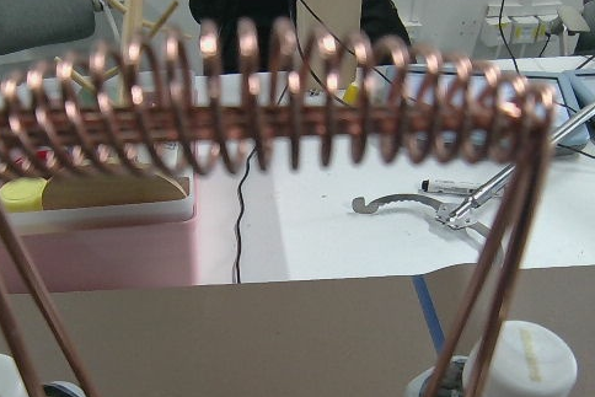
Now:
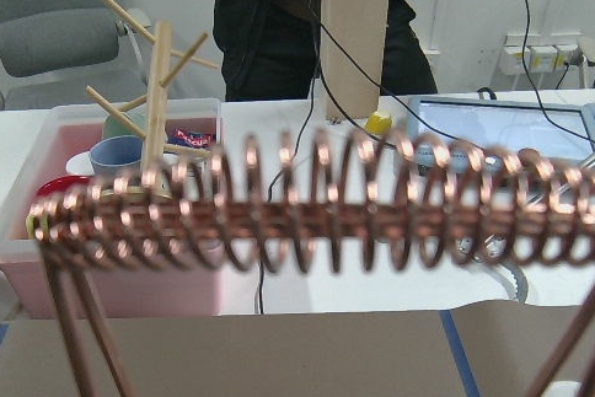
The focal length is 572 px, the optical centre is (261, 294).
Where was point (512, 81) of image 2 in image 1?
[493, 53]
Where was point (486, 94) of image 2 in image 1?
hidden
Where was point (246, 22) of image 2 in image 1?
out of view
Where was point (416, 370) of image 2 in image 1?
[388, 334]
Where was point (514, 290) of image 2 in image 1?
hidden
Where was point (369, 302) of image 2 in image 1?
[346, 272]
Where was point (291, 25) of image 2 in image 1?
out of view
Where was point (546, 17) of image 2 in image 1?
out of view
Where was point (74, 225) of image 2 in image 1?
out of view
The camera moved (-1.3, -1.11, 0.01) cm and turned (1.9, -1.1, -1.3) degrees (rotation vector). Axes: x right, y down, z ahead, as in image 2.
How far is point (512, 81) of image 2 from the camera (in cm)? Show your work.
Match in image 1: (493, 53)
Lens distortion: small
Corrected for the turn = (493, 53) rotated by (-1.9, 1.1, 1.3) degrees = (508, 79)
Shift in x = 508 − 512 = -4 px, too small to triangulate
Estimated depth ≈ 233.6 cm
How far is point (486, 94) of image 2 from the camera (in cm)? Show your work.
Match in image 1: hidden, so can't triangulate
Estimated depth ≈ 106.0 cm
